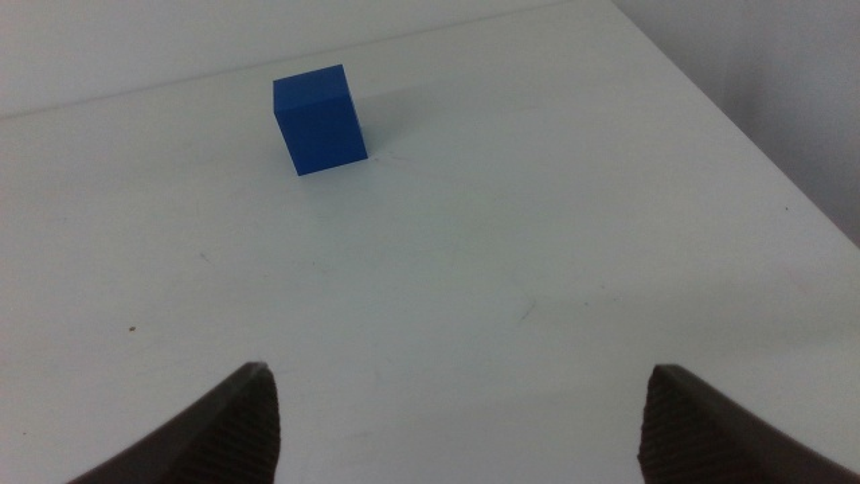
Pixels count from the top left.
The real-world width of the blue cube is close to 5.1cm.
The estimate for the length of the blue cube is 7.2cm.
